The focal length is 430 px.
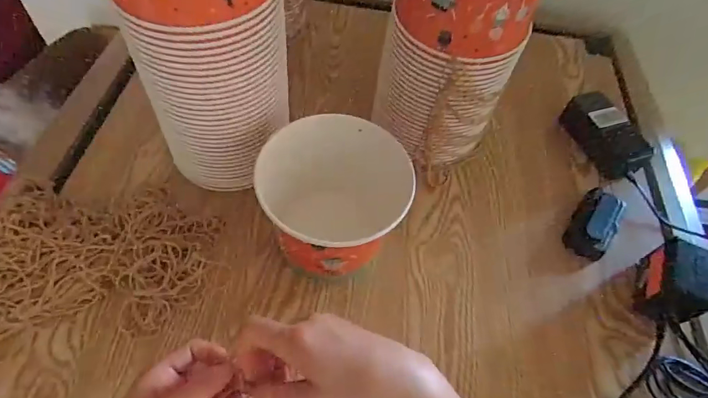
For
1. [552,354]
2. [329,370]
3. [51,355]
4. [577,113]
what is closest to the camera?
[329,370]

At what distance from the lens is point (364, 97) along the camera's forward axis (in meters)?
0.678

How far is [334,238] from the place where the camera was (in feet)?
1.659

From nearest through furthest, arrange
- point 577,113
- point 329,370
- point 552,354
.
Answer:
1. point 329,370
2. point 552,354
3. point 577,113

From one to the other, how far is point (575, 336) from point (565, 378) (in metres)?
0.053

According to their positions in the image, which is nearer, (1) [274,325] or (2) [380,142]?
(1) [274,325]

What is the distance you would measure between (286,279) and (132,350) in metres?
0.181

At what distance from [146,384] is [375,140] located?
0.323 meters

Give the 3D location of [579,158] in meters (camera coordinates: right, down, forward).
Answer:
(0.350, -0.064, 0.688)

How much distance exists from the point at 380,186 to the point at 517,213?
9.01 inches

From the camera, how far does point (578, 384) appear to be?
0.488 meters

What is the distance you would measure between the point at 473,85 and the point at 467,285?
0.791 feet

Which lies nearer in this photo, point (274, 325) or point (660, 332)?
point (274, 325)

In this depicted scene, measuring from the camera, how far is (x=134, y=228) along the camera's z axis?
49.9cm

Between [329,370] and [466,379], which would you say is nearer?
[329,370]

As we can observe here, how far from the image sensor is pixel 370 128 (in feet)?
1.610

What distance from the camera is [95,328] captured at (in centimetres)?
45.7

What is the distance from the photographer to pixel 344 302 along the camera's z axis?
51.1 centimetres

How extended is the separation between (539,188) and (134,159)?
1.912ft

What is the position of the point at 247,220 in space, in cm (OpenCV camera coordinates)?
(-13.7, 2.7, 55.1)

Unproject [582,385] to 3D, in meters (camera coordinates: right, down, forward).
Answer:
(0.250, 0.204, 0.488)

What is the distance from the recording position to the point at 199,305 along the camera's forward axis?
0.485 m

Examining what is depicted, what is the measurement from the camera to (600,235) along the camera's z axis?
0.585 metres
